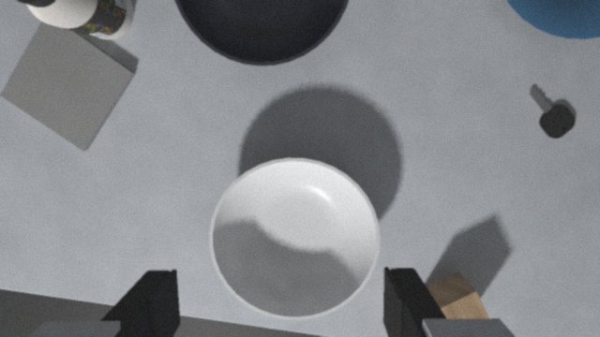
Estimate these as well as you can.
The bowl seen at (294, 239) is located 10 in from the end effector's fingertips.
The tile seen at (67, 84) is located 12 in from the end effector's fingertips.
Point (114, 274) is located 12 in from the end effector's fingertips.
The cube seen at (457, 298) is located 11 in from the end effector's fingertips.
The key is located 13 in from the end effector's fingertips.
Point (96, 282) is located 13 in from the end effector's fingertips.
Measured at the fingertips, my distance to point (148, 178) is 11 in.
